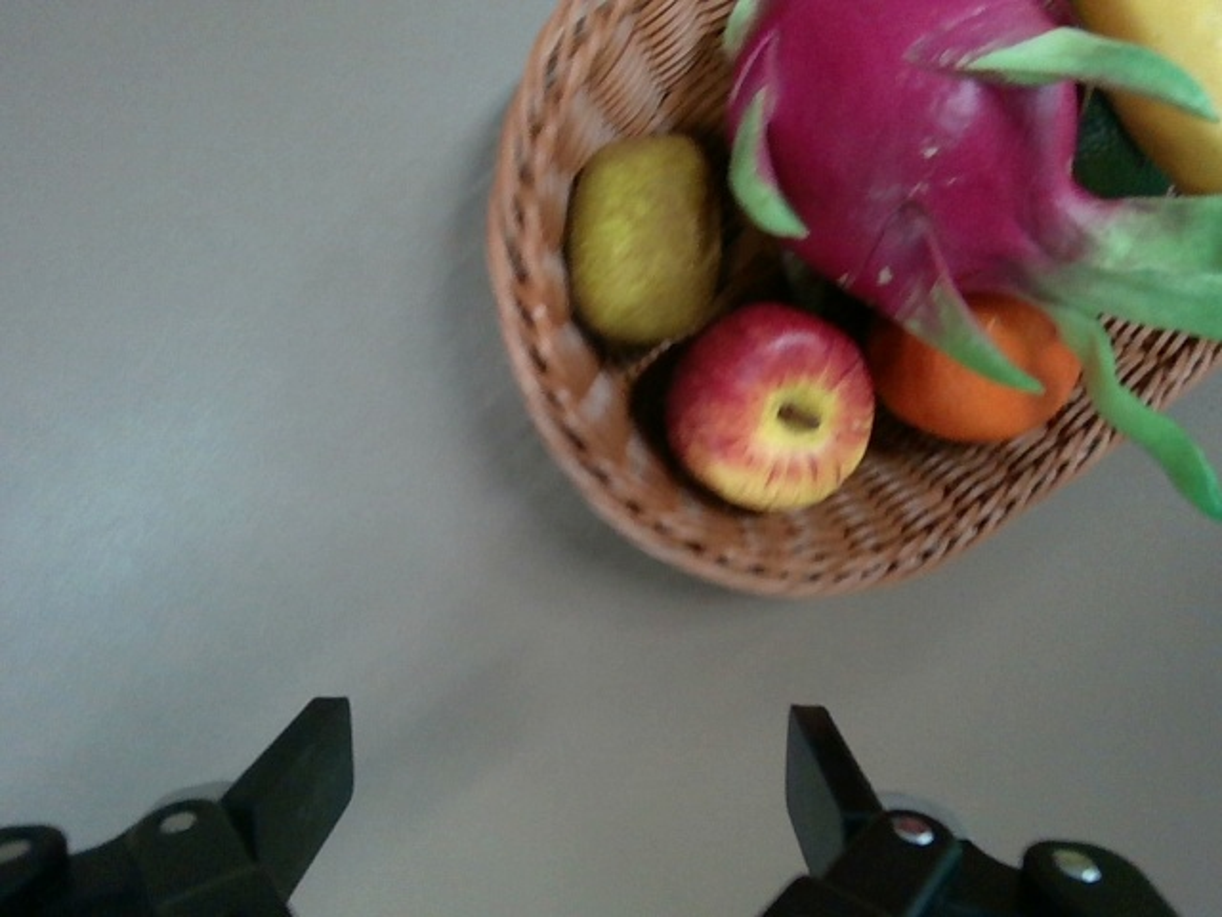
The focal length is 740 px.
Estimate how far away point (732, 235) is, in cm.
27.2
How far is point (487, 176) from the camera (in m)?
0.284
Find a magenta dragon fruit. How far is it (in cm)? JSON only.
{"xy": [905, 128], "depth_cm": 20.2}
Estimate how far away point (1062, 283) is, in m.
0.223
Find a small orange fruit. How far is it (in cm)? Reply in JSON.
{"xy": [923, 386], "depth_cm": 26.5}
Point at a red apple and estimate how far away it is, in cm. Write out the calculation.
Position in the image: (770, 396)
Opposite edges: (738, 506), (802, 312)
Size in pixels = √((802 - 738)² + (506 - 312)²) = 204 px
Physical size ≈ 6.8 cm
Distance from the camera = focal length · physical size / size in pixels = 740 · 6.8 / 204 = 24.7 cm
